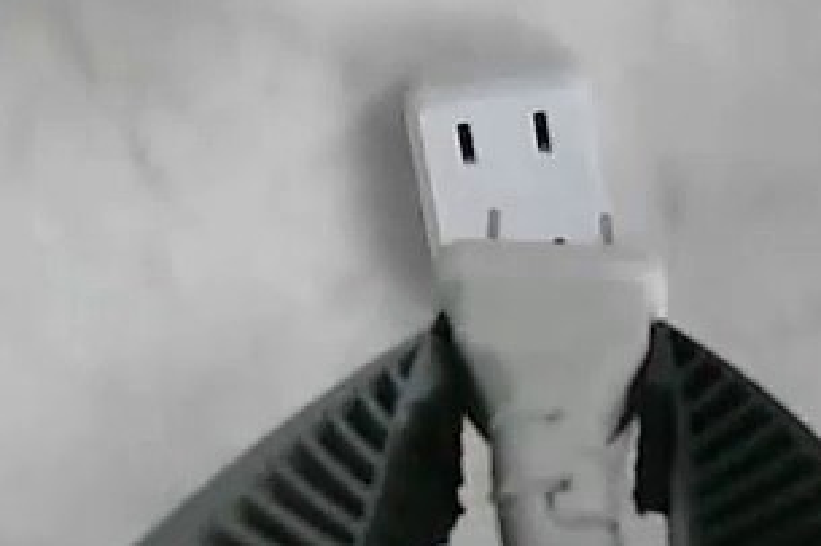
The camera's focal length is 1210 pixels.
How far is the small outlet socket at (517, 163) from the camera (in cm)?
21.3
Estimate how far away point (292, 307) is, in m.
0.222
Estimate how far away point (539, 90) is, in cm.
21.4
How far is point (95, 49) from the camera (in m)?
0.210
